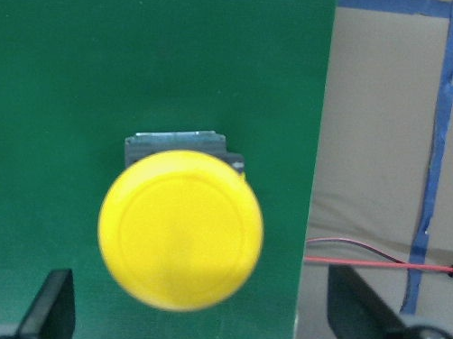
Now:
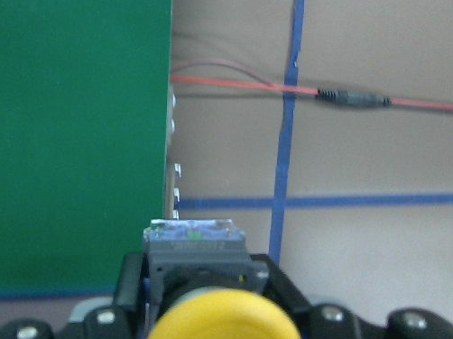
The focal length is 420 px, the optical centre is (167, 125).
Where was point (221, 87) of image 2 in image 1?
[335, 255]
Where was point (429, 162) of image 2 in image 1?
out of view
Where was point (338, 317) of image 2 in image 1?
on the gripper
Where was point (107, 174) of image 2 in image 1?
out of view
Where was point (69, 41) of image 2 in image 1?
hidden
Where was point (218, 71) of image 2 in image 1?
[333, 237]
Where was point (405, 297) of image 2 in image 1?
out of view
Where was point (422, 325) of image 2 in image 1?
on the gripper
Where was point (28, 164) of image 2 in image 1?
out of view
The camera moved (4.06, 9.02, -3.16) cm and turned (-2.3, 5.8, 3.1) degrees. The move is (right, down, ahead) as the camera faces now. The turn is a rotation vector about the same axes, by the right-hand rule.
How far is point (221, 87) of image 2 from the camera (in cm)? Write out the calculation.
Match in image 1: (335, 255)
Lens distortion: small
With the camera's turn undone = (335, 255) rotated by (2.3, -5.8, -3.1) degrees = (292, 225)
Parallax in y = 225 - 87 = 138 px
Pixels from centre = 225 - 125 = 100 px
Depth = (focal length * move down - pixels from centre * move ahead) / parallax = (420 * 9.02 - 100 * (-3.16)) / 138 = (3788.4 - (-316)) / 138 = 4104.4 / 138 = 29.7 cm
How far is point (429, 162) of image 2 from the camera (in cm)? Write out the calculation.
Match in image 1: out of view, so can't triangulate
Depth by eye ~ 33.0 cm
